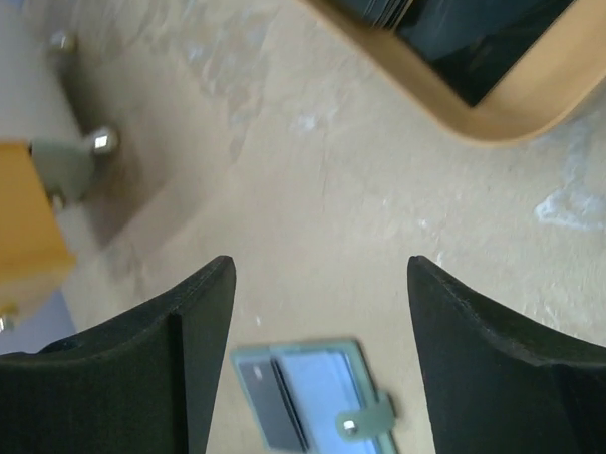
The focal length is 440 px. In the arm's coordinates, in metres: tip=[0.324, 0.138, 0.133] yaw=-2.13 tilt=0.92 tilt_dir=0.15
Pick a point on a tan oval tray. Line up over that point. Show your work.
Tan oval tray: at (602, 27)
Going straight down, the gripper lands at: (466, 206)
Gap right in the picture: about 0.056 m
Gap up in the picture: about 0.086 m
Picture right, in the arm's axes = (cos(yaw), sin(yaw)) = (cos(-2.13), sin(-2.13)) = (-0.531, -0.848)
Picture up, in the arm's axes = (-sin(yaw), cos(yaw)) = (0.848, -0.531)
Move = gap right * picture right + gap up * picture up = 0.056 * (-0.531, -0.848) + 0.086 * (0.848, -0.531) = (0.043, -0.093) m
New position = tip + move = (0.324, 0.138) + (0.043, -0.093) = (0.367, 0.045) m
Length of the move = sqrt(0.043^2 + (-0.093)^2) = 0.102 m
Already lined up (within 0.02 m)? 0.102 >= 0.02, so no
